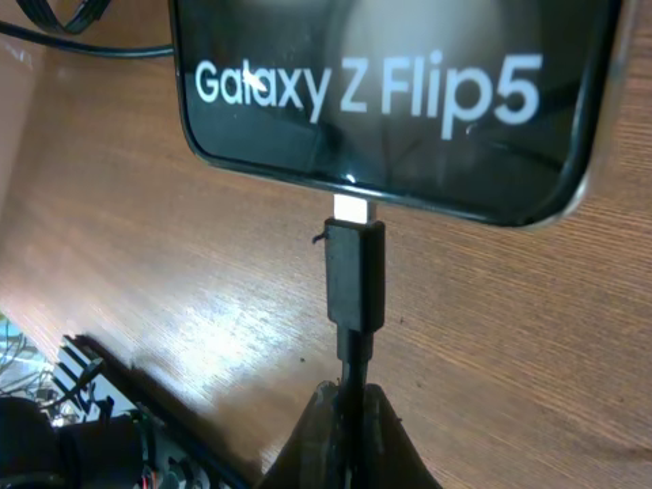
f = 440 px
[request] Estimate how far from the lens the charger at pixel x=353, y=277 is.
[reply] It's 8.1 cm away.
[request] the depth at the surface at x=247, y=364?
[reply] Close to 36.6 cm.
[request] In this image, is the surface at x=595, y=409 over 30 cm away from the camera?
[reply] No
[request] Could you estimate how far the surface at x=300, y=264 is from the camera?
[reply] Roughly 34.7 cm from the viewpoint.
